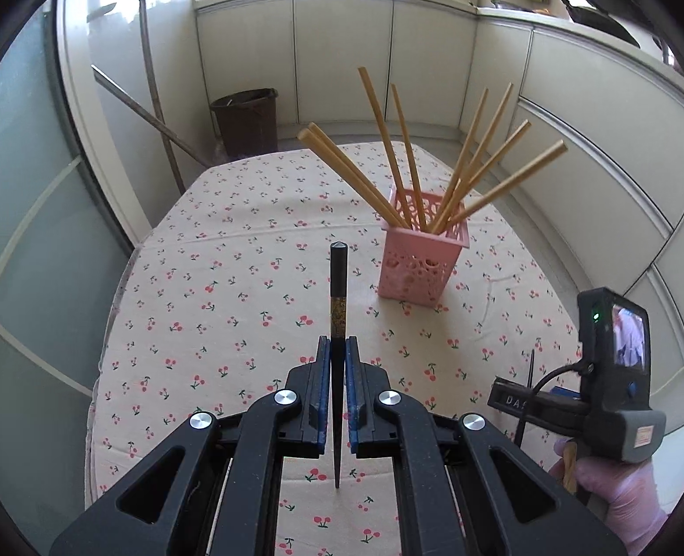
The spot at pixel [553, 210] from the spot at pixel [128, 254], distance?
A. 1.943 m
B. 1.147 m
B. 1.147 m

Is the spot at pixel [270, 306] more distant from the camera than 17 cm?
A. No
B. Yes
B. Yes

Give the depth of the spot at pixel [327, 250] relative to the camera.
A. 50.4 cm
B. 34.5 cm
B. 34.5 cm

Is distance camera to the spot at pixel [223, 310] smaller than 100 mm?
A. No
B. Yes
A. No

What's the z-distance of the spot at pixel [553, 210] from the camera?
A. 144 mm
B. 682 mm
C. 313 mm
B. 682 mm

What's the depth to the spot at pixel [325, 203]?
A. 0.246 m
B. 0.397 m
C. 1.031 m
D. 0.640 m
B. 0.397 m

